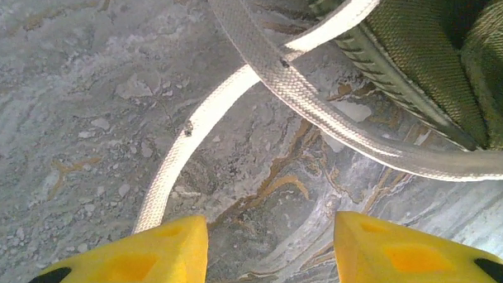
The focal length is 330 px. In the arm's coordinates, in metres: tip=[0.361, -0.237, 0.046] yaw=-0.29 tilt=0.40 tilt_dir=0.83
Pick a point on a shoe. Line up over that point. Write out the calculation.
Shoe: pixel (439, 44)
Going straight down, the gripper lands at: (254, 195)
Gap right in the image ≈ 0.049 m
Gap up in the image ≈ 0.053 m
Image right, in the arm's axes = (cos(yaw), sin(yaw)) = (cos(-0.29), sin(-0.29)) = (0.958, -0.286)
Image up, in the arm's axes = (-sin(yaw), cos(yaw)) = (0.286, 0.958)
Move = gap right × image right + gap up × image up = 0.049 × (0.958, -0.286) + 0.053 × (0.286, 0.958) = (0.062, 0.037) m
New position = tip + move = (0.361, -0.237) + (0.062, 0.037) = (0.423, -0.200) m
Length of the move = √(0.062² + 0.037²) = 0.072 m
Lined up to begin with (within 0.02 m)? 0.072 ≥ 0.02, so no
